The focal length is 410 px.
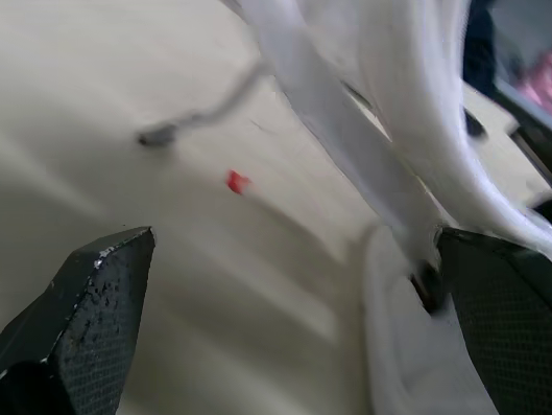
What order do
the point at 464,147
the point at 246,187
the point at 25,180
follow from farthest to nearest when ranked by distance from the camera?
the point at 246,187 > the point at 25,180 > the point at 464,147

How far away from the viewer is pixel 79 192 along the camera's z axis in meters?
0.134

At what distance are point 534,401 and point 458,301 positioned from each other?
1.03 inches

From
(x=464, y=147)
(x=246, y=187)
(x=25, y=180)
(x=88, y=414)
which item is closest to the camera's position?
(x=88, y=414)

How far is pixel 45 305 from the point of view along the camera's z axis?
64 millimetres

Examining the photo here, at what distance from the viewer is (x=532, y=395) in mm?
68

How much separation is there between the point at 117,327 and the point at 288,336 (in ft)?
0.234

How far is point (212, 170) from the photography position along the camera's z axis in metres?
0.178

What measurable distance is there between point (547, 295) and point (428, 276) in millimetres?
45

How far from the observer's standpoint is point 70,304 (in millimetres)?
61

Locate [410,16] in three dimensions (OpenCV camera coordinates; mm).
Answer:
(26, -37, 80)

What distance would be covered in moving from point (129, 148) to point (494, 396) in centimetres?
14.2

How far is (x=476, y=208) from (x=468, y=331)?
0.087 ft

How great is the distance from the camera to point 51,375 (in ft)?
0.178

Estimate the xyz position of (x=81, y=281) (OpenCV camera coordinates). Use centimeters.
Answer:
(-3.1, 1.2, 6.5)

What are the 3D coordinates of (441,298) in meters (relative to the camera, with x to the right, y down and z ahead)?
(0.043, 0.024, 0.108)

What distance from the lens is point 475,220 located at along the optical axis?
91 millimetres

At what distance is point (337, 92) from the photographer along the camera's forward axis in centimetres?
9.5

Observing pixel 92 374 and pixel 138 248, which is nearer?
pixel 92 374

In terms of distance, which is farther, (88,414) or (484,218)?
(484,218)

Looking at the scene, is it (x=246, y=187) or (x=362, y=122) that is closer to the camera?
(x=362, y=122)

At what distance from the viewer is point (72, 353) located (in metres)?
0.060

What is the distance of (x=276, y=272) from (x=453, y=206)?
77 millimetres
